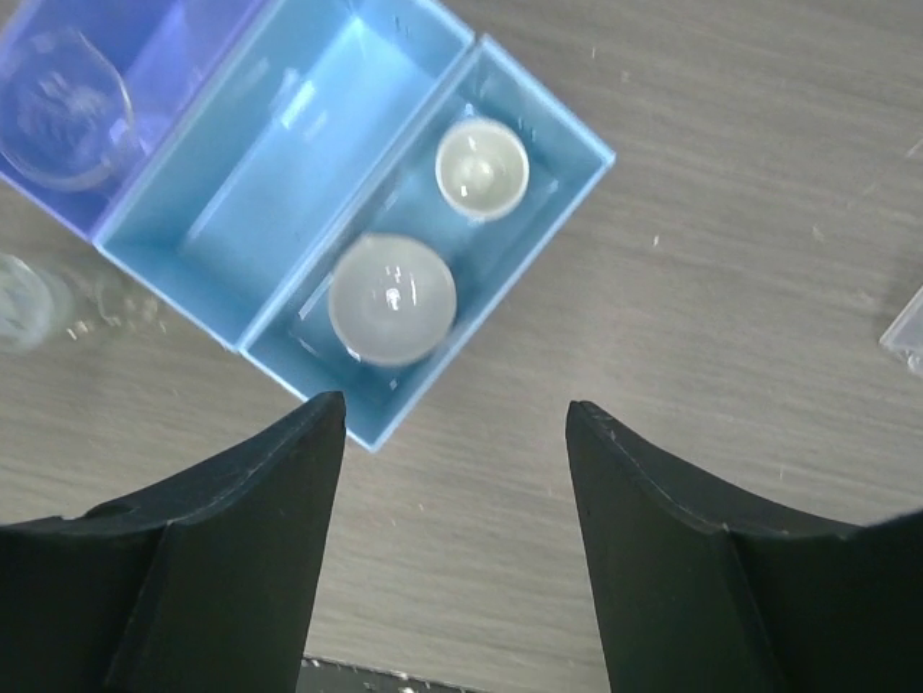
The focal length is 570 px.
How wide should I open the fingers to get around the small white dish located at (482, 159)? Use centimetres.
4.4 cm
How far does the blue box located at (225, 217) lie from the point of view of this shot? Use centimetres.
30.2 cm
distance camera the small white dish located at (482, 159)
Use centimetres.
27.5 cm
